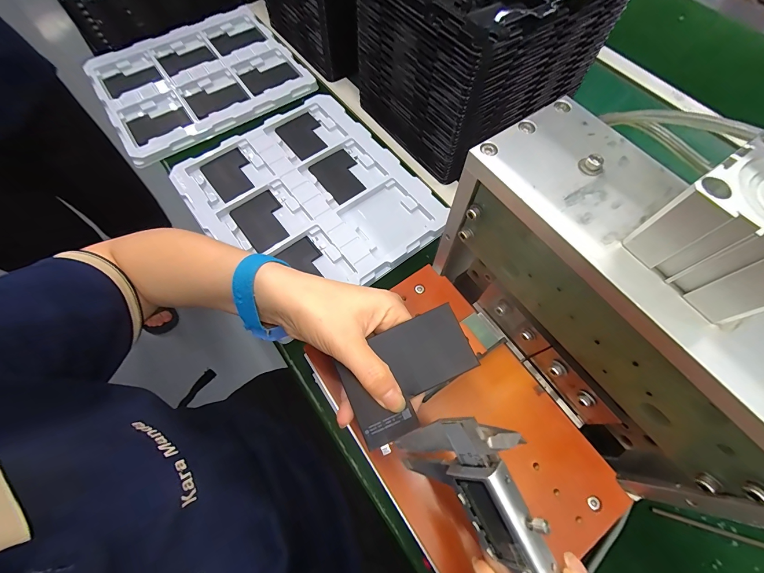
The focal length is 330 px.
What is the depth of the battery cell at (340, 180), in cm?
47.4
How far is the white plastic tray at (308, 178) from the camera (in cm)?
46.2
